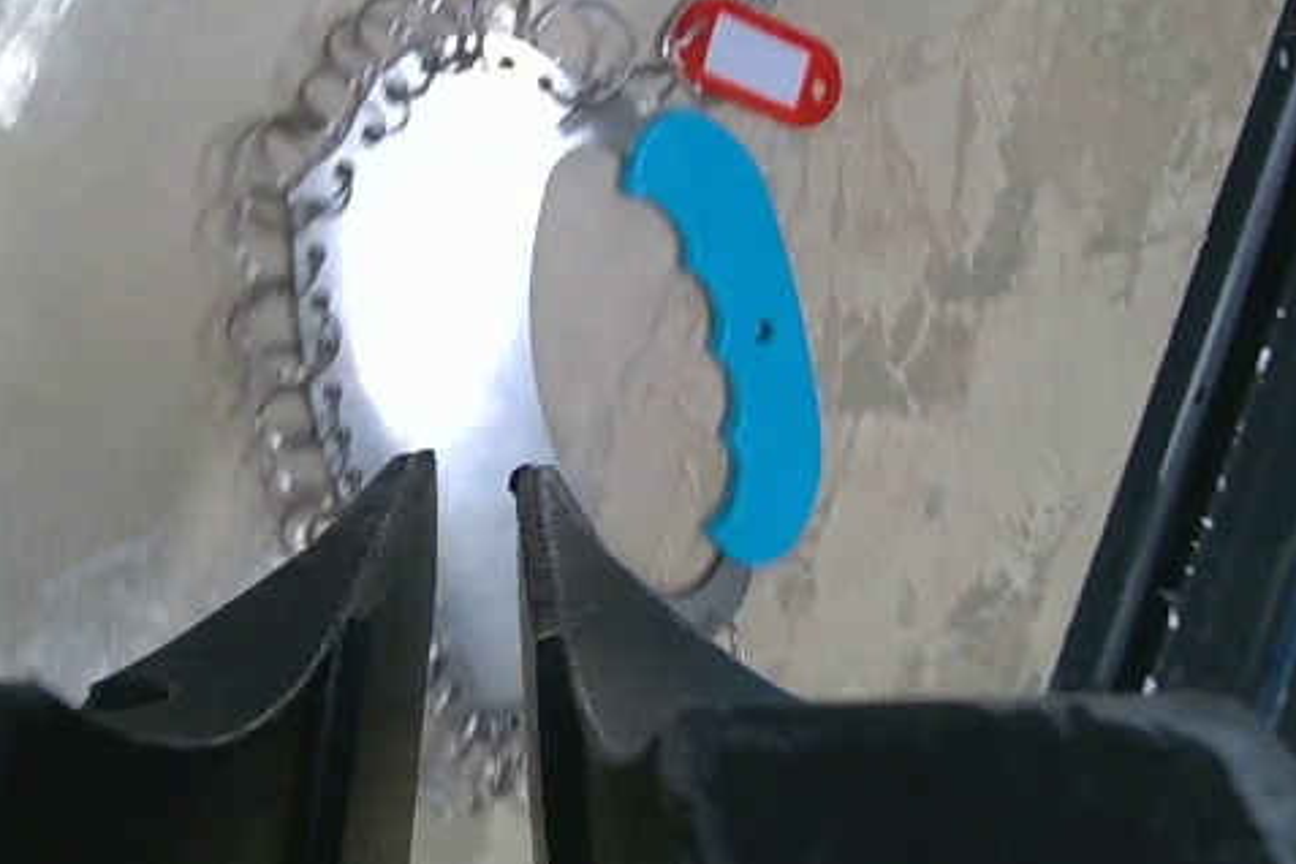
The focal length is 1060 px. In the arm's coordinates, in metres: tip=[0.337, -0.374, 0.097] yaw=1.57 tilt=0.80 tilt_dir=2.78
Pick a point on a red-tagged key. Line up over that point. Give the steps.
Red-tagged key: at (748, 58)
Where the gripper would land: (354, 378)
Error right in the picture ~ 0.096 m
Error up in the picture ~ 0.071 m
Picture right, in the arm's axes = (cos(yaw), sin(yaw)) = (cos(1.57), sin(1.57)) = (0.001, 1.000)
Picture up, in the arm's axes = (-sin(yaw), cos(yaw)) = (-1.000, 0.001)
Move = error right * picture right + error up * picture up = 0.096 * (0.001, 1.000) + 0.071 * (-1.000, 0.001) = (-0.071, 0.096) m
New position = tip + move = (0.337, -0.374) + (-0.071, 0.096) = (0.266, -0.278) m
Length of the move = sqrt((-0.071)**2 + 0.096**2) = 0.119 m
Lined up before moving (within 0.02 m)? 0.119 >= 0.02, so no
